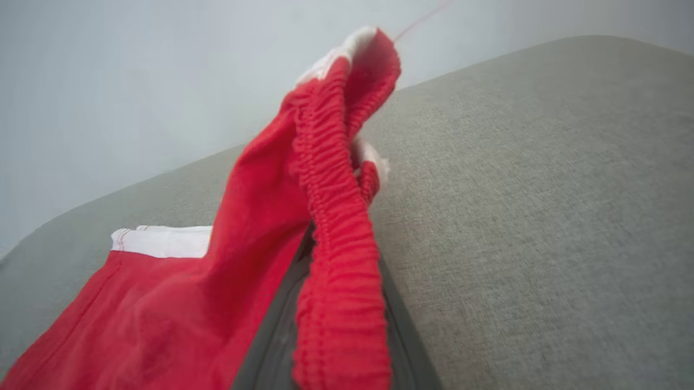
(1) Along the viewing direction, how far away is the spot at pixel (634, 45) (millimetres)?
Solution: The depth is 264 millimetres.
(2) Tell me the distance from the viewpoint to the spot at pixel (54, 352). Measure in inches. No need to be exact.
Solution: It's roughly 7 inches from the lens.
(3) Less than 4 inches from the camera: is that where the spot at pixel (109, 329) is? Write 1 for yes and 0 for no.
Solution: 0
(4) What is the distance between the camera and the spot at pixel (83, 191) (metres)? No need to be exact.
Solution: 0.62 metres, roughly.
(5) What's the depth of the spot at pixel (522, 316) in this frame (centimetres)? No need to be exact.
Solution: 12 centimetres.
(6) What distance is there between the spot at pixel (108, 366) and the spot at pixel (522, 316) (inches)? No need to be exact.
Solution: Just about 9 inches.
